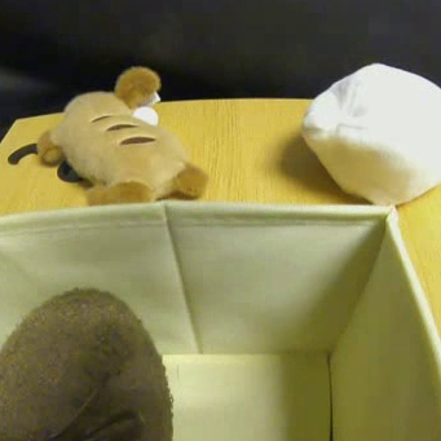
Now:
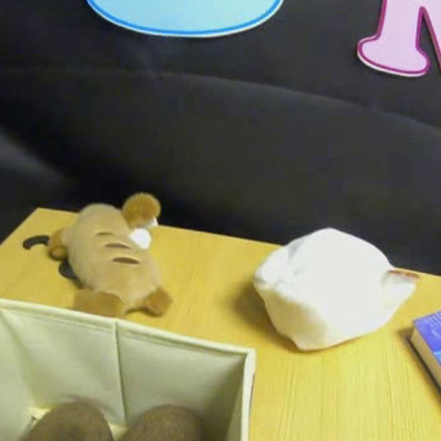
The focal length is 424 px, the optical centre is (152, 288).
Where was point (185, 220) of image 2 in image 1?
[189, 94]
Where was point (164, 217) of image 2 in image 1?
[166, 93]
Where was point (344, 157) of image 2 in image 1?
[352, 2]
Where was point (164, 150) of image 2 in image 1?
[144, 27]
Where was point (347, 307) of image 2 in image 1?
[427, 154]
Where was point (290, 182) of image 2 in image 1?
[299, 36]
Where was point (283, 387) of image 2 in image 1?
hidden
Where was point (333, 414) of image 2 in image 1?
out of view
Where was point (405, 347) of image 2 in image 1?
out of view
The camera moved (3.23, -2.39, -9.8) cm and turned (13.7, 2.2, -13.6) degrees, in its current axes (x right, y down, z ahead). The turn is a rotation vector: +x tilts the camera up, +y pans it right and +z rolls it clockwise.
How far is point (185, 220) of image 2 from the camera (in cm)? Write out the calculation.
Same point in image 1: (189, 94)
Lens distortion: too large to triangulate
Depth ≈ 71.4 cm
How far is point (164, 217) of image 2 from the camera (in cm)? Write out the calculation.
Same point in image 1: (166, 93)
Lens distortion: too large to triangulate
Depth ≈ 71.9 cm
